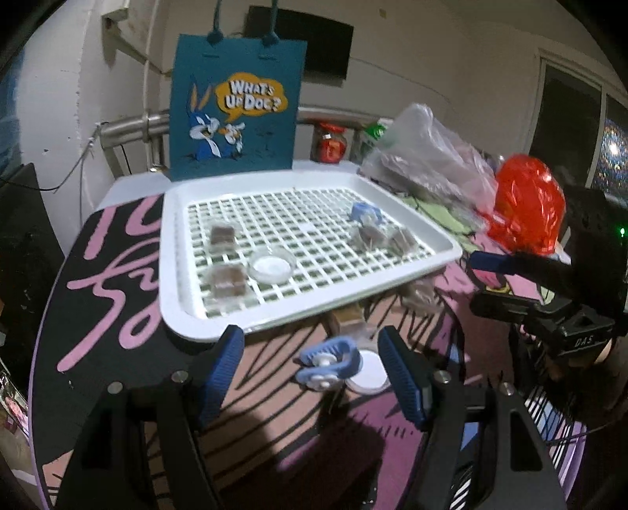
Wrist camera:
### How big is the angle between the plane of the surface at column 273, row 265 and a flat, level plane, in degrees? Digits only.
7

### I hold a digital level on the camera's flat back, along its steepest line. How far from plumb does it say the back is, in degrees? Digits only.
37

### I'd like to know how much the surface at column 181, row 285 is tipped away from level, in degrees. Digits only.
72

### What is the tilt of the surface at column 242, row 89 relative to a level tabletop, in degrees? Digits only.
85

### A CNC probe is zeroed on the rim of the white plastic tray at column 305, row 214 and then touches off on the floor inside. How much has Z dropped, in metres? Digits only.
0.03

